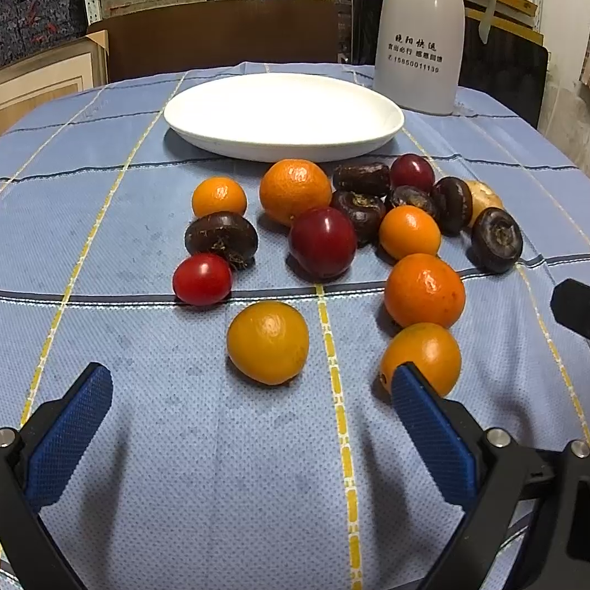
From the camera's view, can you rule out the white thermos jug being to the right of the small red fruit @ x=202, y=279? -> no
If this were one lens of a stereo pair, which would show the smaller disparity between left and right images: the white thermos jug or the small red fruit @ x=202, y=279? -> the white thermos jug
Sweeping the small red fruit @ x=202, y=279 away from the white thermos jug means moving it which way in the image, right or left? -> left
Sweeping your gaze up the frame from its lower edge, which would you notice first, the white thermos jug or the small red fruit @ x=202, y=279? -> the small red fruit
